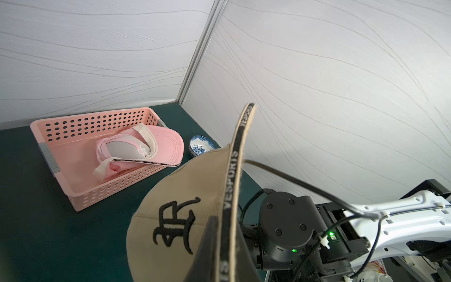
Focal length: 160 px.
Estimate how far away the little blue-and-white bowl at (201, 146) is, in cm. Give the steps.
Physical size ≈ 9.3 cm
Edges: (189, 148), (209, 140)
Size in the image = √((209 - 189)² + (148 - 140)²) = 22 px
Depth = focal length · physical size / size in the image = 160 · 9.3 / 22 = 67.6 cm
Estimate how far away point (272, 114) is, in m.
0.66
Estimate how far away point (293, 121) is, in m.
0.63
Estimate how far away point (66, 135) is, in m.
0.41
